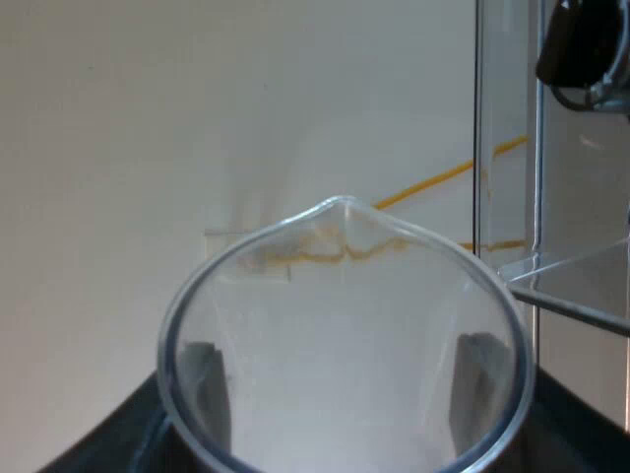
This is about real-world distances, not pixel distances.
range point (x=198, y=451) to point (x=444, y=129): 0.877m.
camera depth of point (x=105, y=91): 0.832m.
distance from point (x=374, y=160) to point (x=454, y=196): 0.135m.
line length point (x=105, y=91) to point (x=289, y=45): 0.267m.
